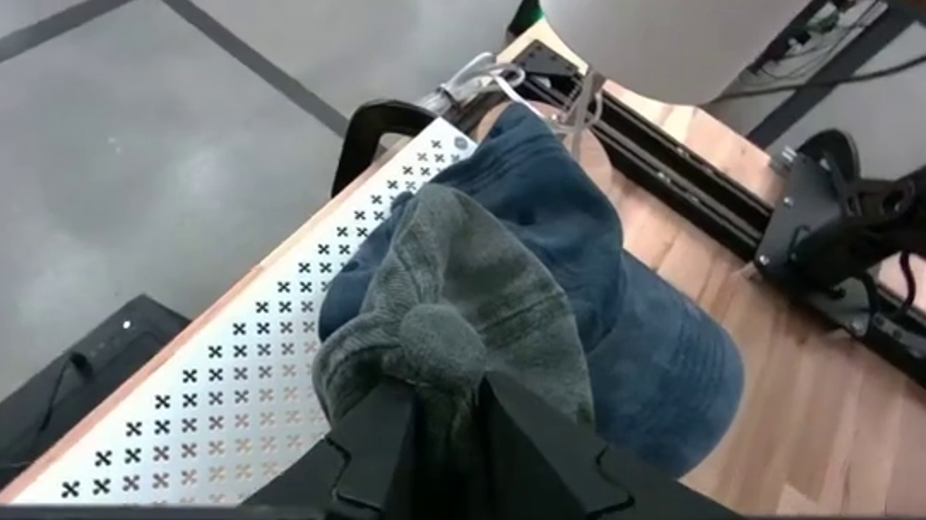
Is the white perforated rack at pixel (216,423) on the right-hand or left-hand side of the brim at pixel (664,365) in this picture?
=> left
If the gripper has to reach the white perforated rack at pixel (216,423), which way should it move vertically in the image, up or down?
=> down
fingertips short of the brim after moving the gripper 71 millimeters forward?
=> Yes.
